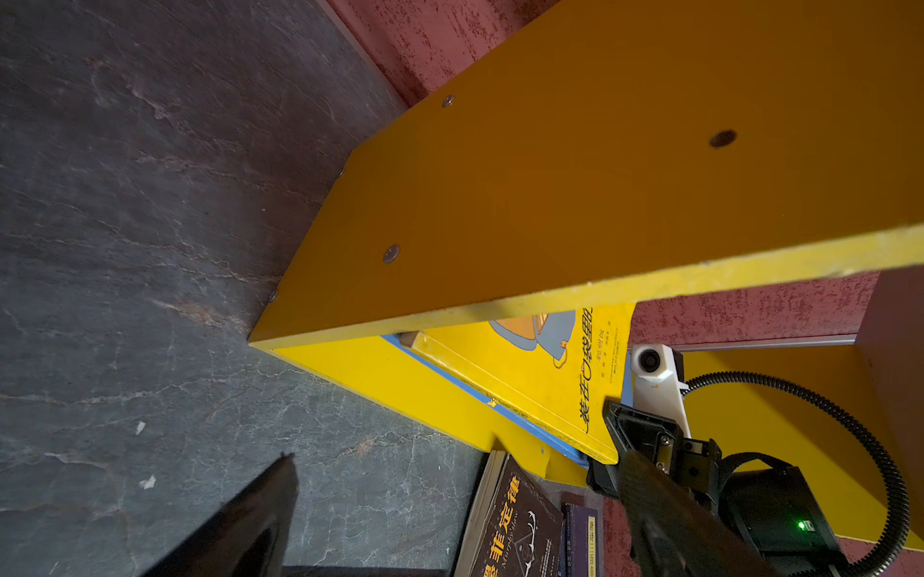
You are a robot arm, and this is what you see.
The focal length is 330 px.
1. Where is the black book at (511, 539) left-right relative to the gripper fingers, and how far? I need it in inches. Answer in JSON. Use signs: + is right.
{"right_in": 2.8}
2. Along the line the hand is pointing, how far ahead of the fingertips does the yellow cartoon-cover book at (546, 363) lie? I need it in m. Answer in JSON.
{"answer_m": 0.109}
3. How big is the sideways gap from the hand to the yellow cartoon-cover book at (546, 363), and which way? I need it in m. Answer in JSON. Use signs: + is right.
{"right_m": 0.061}
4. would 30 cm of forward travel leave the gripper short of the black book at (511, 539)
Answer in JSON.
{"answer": false}
